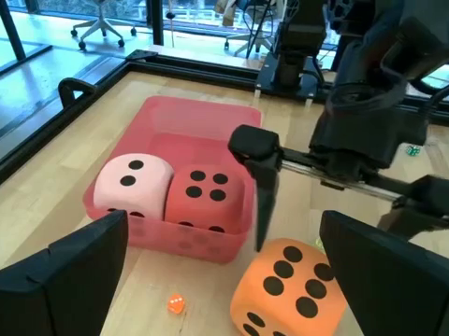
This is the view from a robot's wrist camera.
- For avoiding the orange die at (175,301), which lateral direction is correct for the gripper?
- right
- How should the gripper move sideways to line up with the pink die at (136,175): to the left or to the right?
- left
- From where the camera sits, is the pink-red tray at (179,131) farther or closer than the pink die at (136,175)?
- farther
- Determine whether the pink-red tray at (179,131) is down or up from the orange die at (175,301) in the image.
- up
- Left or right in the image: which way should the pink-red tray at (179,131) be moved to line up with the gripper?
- right
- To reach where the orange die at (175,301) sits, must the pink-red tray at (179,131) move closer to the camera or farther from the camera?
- closer
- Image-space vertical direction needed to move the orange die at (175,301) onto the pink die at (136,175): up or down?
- up
